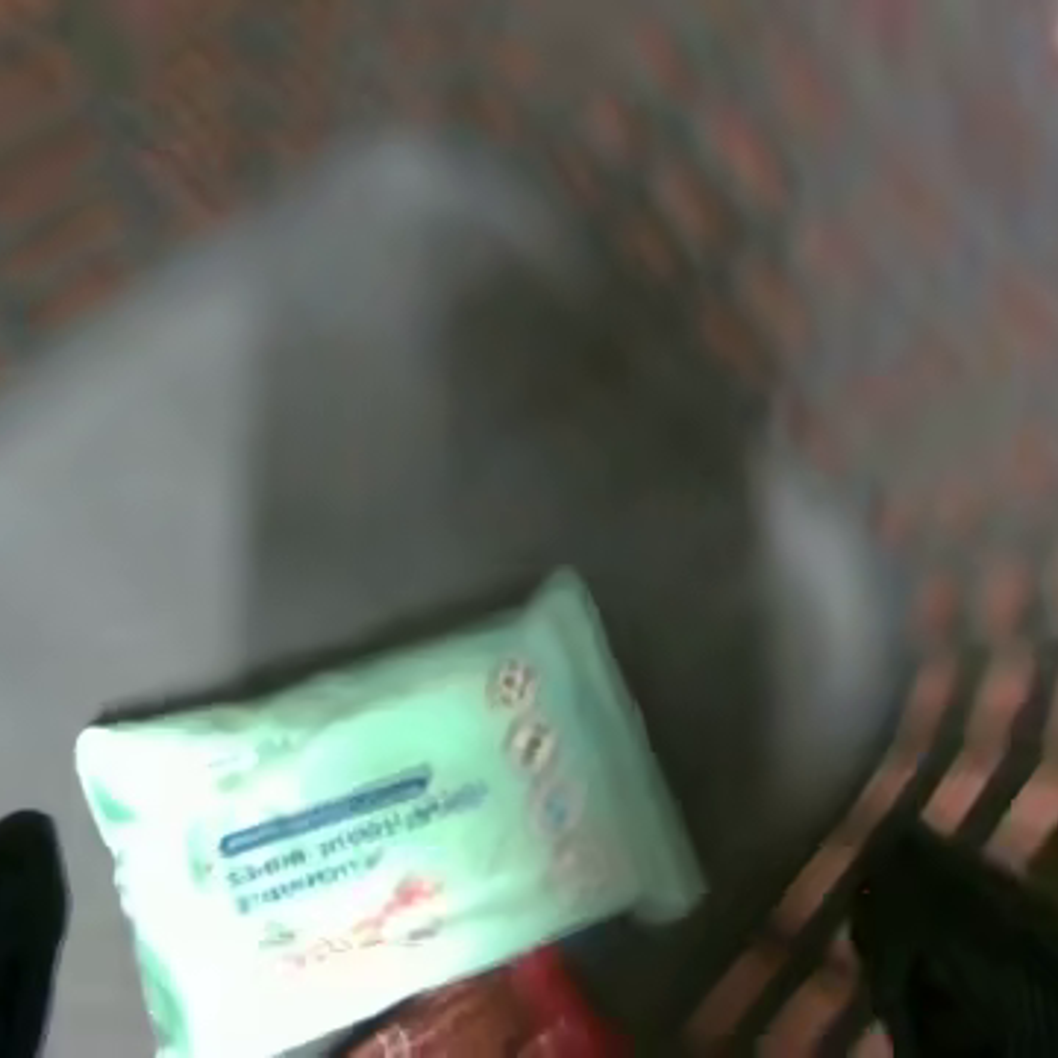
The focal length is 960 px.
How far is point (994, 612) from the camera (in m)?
0.248
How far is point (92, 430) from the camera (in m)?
0.242
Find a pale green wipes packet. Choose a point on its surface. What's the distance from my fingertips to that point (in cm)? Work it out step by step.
Where the fingertips would meet: pixel (442, 867), depth ≈ 9.5 cm
Pale green wipes packet: pixel (377, 824), depth ≈ 21.6 cm
Forward = object depth − fingertip depth = 21.6 − 9.5 = 12.1 cm
Right of the fingertips ≈ -1.6 cm
Down from the fingertips ≈ 3.3 cm
Distance = √(forward² + right² + down²) = √(12.1² + (-1.6)² + 3.3²) = 12.6 cm
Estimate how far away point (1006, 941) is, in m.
0.069
